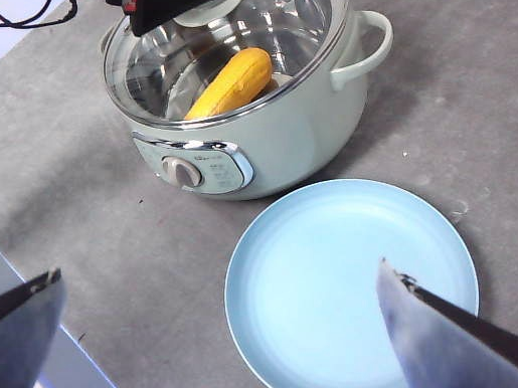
### Exercise: find the lateral displacement from the fingertips to the steamer at pixel x=284, y=135.
[A] 5 cm to the left
[B] 5 cm to the right
[B]

### How far is the corn at pixel x=231, y=82 from the end effector fingertips?
[A] 20 cm
[B] 35 cm
[B]

### If the end effector travels 60 cm straight along where it's pointed, does it stop short of the steamer at pixel x=284, y=135?
[A] Yes
[B] No
[B]

